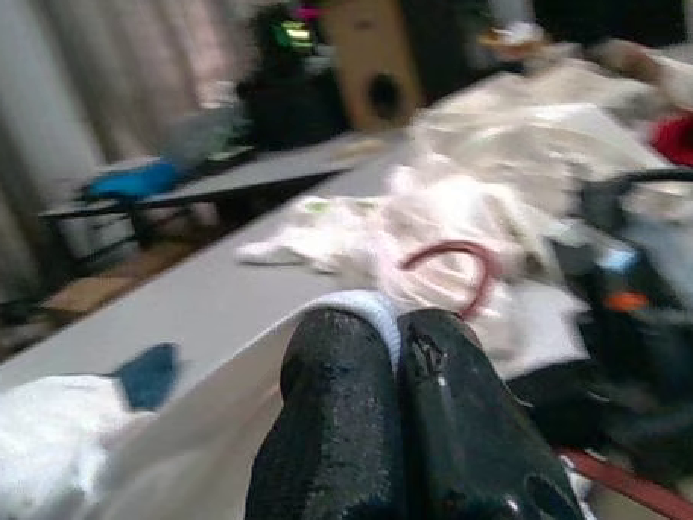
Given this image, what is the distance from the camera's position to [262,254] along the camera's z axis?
775 mm

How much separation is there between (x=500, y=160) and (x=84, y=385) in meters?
0.429

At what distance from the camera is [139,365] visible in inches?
21.29

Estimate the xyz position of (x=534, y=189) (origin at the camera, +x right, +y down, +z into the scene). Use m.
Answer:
(0.166, -0.061, 0.548)

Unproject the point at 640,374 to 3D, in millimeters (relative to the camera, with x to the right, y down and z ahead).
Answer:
(95, 37, 198)

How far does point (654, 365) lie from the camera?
0.635ft

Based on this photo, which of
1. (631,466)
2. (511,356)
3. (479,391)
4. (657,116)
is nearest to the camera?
(479,391)

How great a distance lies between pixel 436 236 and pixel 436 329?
1.627 feet

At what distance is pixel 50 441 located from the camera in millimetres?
391

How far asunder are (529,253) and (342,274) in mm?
180

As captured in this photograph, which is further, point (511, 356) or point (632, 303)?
point (511, 356)

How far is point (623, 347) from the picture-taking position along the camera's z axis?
0.205 meters

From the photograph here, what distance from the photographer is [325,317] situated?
0.086 meters

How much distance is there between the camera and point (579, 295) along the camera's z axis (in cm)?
22.4

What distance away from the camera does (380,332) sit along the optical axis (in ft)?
0.273

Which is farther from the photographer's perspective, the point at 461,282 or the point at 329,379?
the point at 461,282

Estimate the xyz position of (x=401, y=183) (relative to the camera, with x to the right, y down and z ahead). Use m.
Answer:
(0.057, -0.078, 0.640)

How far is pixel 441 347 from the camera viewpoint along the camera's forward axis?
0.261 feet

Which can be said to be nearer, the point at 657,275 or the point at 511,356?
the point at 657,275

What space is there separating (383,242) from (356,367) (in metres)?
0.510

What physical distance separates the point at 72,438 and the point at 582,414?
331mm

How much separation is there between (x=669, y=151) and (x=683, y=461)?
0.446m

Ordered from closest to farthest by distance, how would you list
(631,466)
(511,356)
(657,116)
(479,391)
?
(479,391) < (631,466) < (511,356) < (657,116)
